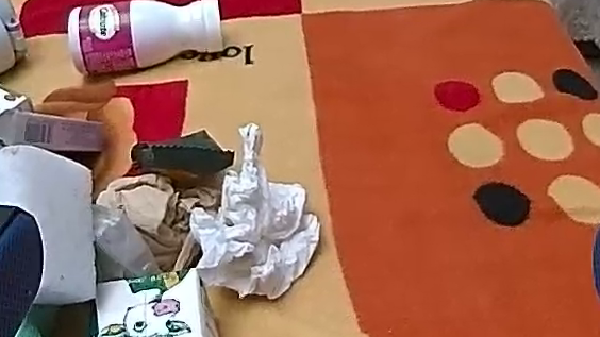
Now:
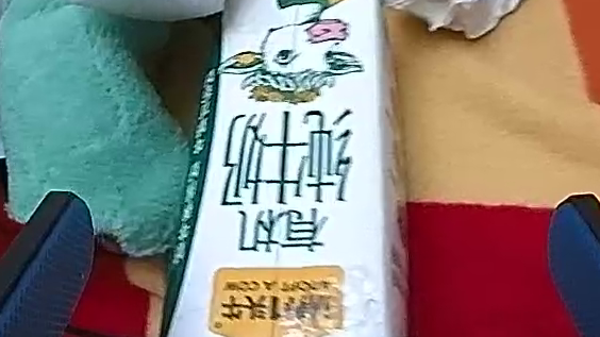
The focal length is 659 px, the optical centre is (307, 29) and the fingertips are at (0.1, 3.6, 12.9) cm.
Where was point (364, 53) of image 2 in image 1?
[191, 321]
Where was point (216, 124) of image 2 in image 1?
out of view
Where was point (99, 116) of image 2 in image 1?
out of view
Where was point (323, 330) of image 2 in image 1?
out of view
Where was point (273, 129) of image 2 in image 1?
out of view
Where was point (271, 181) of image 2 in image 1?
out of view
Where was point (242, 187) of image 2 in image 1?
out of view
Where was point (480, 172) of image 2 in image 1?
out of view
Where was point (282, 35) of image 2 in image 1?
[136, 312]
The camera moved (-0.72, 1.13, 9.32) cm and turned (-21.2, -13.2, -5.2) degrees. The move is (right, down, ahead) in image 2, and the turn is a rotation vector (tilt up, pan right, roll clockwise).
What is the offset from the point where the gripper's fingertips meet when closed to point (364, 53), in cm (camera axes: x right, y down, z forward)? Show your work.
Match in image 1: (191, 321)
Lens distortion: too large to triangulate
Depth ≈ 16.5 cm
Right of the camera = (x - centre x) × depth / focal length = (364 - 307) × 16.5 / 659 = 1.4 cm
Down from the camera = (y - centre y) × depth / focal length = (53 - 29) × 16.5 / 659 = 0.6 cm
Offset = (right, down, depth) - fingertips = (1.4, 0.6, 16.5) - (0.1, 3.6, 12.9) = (1.3, -3.0, 3.6) cm
Between the fingers? no
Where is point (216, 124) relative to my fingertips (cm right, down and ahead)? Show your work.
Match in image 1: out of view, so can't triangulate
Depth ≈ 15.6 cm
Right of the camera = (x - centre x) × depth / focal length = (216 - 307) × 15.6 / 659 = -2.2 cm
Down from the camera = (y - centre y) × depth / focal length = (124 - 29) × 15.6 / 659 = 2.2 cm
Offset = (right, down, depth) - fingertips = (-2.2, 2.2, 15.6) - (0.1, 3.6, 12.9) = (-2.3, -1.4, 2.7) cm
Between the fingers? no
